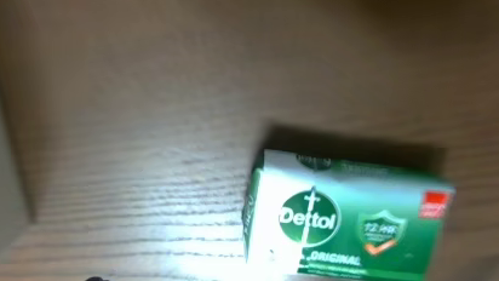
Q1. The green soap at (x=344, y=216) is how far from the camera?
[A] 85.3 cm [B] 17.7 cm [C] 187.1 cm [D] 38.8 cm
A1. [B]

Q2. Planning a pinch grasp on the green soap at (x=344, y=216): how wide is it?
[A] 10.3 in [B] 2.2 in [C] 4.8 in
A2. [B]

